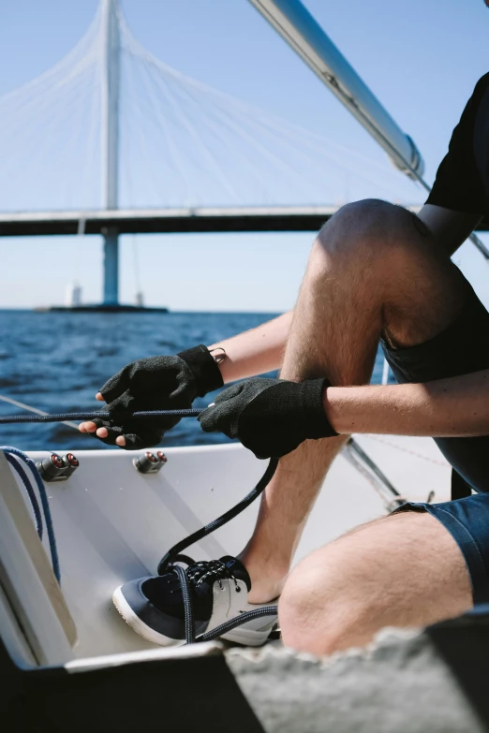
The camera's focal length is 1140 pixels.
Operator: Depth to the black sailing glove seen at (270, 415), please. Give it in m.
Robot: 1.72 m.
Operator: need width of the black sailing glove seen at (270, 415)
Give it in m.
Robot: 0.12 m.
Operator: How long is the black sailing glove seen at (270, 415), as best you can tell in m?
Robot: 0.19 m.
